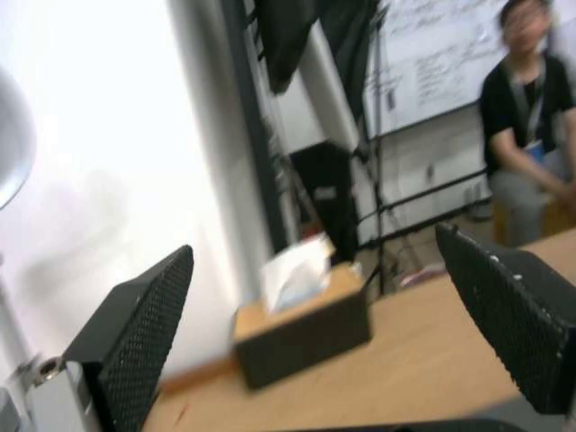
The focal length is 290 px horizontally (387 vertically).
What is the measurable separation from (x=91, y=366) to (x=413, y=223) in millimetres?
2867

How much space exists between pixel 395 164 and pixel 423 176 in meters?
0.286

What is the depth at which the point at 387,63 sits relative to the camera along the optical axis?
2.280 m

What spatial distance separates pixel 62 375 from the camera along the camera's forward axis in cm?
6.2

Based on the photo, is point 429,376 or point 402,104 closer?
point 429,376

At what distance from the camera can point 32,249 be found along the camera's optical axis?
1.403ft

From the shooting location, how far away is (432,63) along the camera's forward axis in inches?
90.56

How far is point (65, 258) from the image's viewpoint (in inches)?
17.33

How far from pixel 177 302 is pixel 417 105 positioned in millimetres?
2606

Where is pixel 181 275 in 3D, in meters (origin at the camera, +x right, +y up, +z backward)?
(-0.038, -0.015, -0.106)

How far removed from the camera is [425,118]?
2382 mm

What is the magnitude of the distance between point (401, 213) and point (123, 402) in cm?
278.7

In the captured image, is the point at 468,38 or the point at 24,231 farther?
the point at 468,38

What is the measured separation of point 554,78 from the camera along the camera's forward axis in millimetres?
1302

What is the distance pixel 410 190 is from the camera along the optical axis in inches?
103.68

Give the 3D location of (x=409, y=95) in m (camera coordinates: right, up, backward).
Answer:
(0.980, 0.757, -2.337)

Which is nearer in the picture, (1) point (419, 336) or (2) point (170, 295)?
(2) point (170, 295)

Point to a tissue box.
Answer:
(300, 324)
